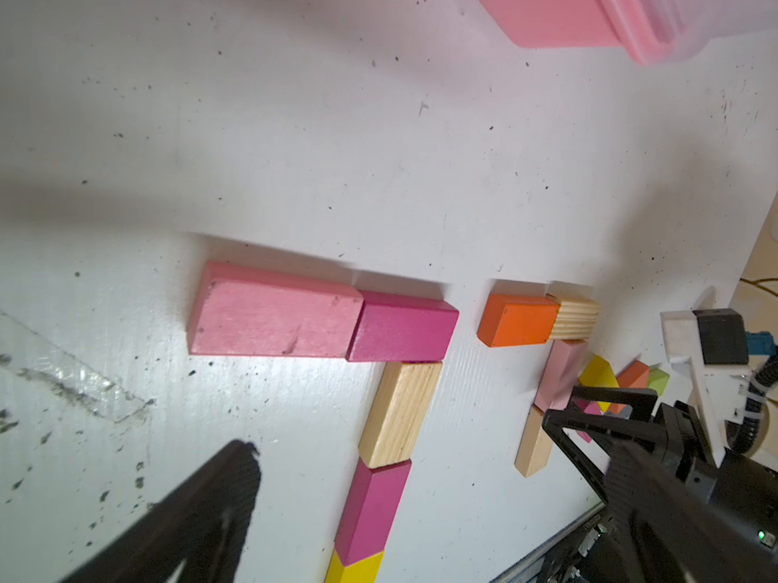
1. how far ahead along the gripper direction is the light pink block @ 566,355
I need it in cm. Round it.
Around 17 cm to go.
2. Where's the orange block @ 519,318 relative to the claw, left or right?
Looks like right.
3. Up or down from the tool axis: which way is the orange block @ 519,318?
Shift down.
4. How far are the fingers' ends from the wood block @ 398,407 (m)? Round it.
The wood block @ 398,407 is 0.11 m away.
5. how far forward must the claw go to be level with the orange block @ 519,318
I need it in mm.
The orange block @ 519,318 is 132 mm ahead.
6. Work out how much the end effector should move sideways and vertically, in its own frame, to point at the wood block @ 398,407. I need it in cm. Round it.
It's 2 cm left and 7 cm down.
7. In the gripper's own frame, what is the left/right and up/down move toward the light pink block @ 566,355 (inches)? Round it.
You'd move 4 in right and 4 in down.
